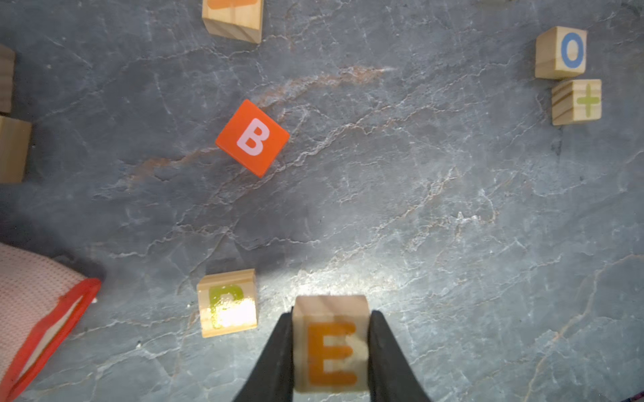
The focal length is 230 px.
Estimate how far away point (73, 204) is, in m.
0.121
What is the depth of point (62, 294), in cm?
11.2
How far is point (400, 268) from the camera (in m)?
0.163
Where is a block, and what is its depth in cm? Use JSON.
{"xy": [226, 292], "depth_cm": 12.4}
